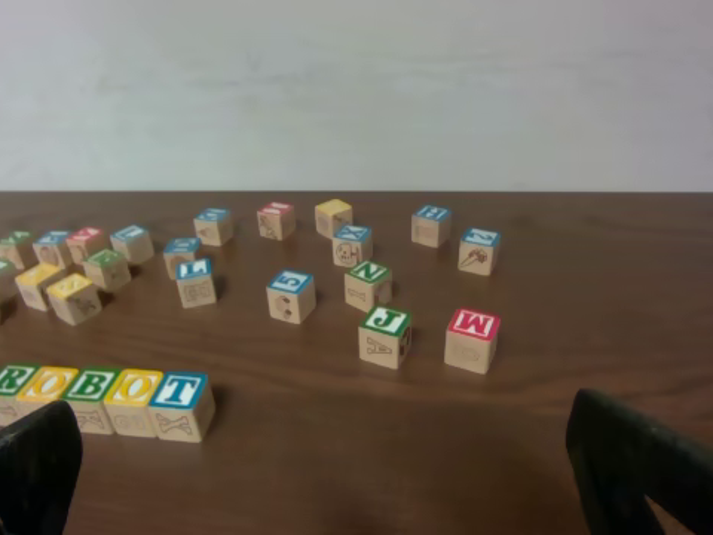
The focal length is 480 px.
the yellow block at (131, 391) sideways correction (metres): left: 0.116
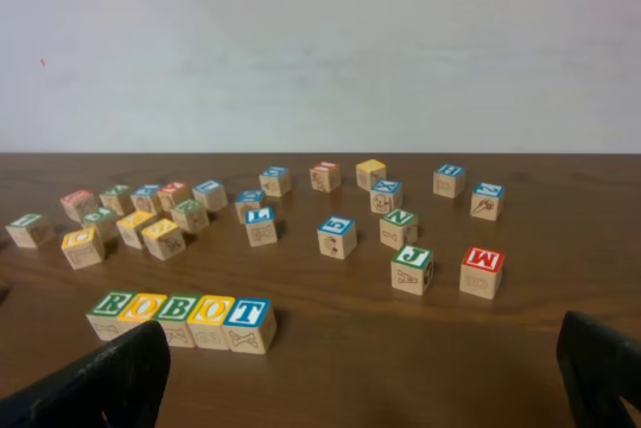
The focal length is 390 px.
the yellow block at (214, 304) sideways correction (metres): left: 0.115
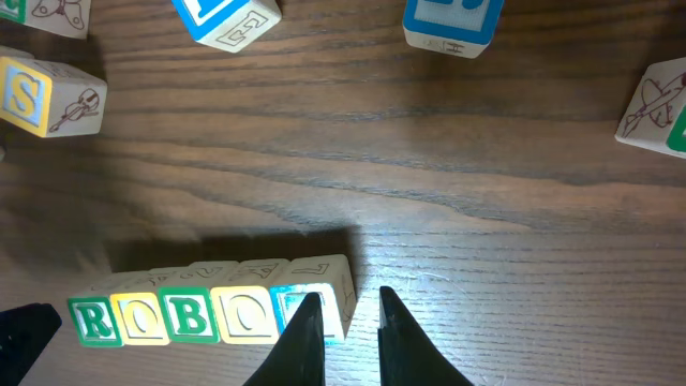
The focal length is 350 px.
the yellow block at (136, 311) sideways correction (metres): left: 0.104
